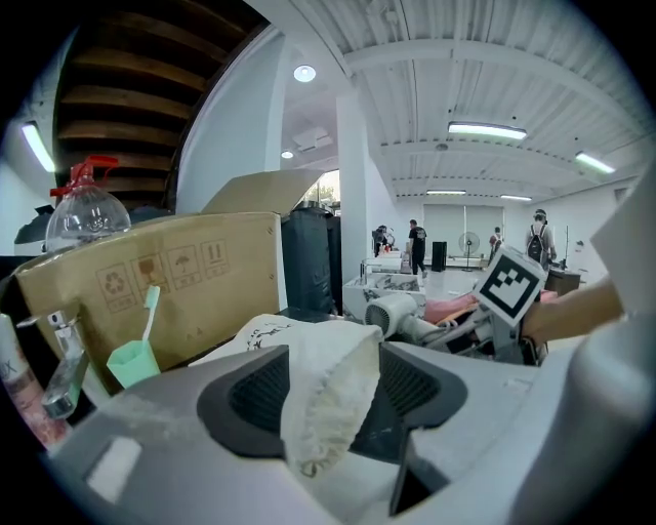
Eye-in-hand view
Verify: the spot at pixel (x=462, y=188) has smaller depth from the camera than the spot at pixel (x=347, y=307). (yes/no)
no
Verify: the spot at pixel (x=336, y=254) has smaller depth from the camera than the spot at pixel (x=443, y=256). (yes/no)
yes
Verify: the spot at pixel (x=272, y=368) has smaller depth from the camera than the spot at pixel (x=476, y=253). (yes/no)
yes
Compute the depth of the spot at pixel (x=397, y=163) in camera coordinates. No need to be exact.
2.9 metres
